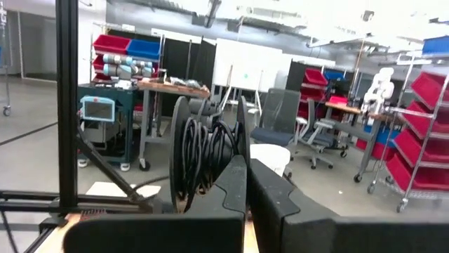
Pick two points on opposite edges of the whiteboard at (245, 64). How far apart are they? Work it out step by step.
Actual size ≈ 91.8 cm
Edges: (242, 88), (249, 44)
Apparent size = √((249 − 242)² + (88 − 44)²) = 45 px
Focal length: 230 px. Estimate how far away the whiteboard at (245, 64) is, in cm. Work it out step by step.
Distance = focal length × actual size ÷ apparent size = 230 × 91.8 ÷ 45 = 469.2 cm
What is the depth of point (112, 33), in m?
3.754
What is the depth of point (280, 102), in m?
3.064
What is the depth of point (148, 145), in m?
3.196
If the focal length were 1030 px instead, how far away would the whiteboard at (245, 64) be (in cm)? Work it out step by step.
Distance = focal length × actual size ÷ apparent size = 1030 × 91.8 ÷ 45 = 2101.2 cm
